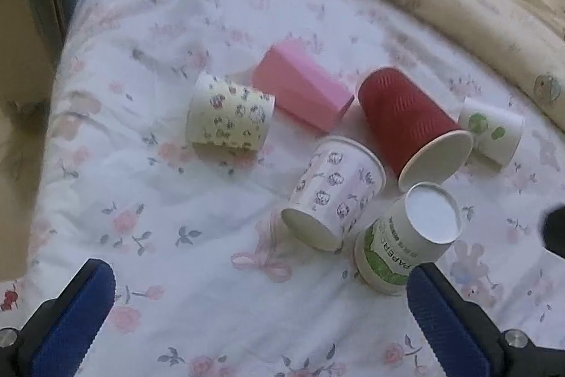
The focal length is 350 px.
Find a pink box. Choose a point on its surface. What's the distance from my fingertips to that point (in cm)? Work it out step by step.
Where the fingertips would meet: pixel (259, 255), depth ≈ 13.1 cm
Pink box: pixel (306, 92), depth ≈ 33.2 cm
Ahead = object depth − fingertip depth = 33.2 − 13.1 = 20.1 cm
Right of the fingertips ≈ 4.5 cm
Down from the fingertips ≈ -10.6 cm
Straight-line distance = √(ahead² + right² + down²) = √(20.1² + 4.5² + (-10.6)²) = 23.2 cm
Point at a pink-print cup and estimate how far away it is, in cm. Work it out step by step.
Location: (343, 176)
Opposite edges: (301, 240), (364, 146)
Size in the image = √((364 − 301)² + (240 − 146)²) = 113 px
Real size ≈ 9.0 cm
Depth = focal length × real size ÷ size in the image = 350 × 9.0 ÷ 113 = 27.9 cm
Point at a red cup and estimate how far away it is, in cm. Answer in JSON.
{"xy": [424, 145], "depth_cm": 27.2}
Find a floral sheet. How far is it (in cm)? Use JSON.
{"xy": [244, 355], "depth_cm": 21.9}
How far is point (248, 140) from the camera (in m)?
0.303
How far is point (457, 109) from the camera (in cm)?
40.9
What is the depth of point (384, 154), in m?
0.324
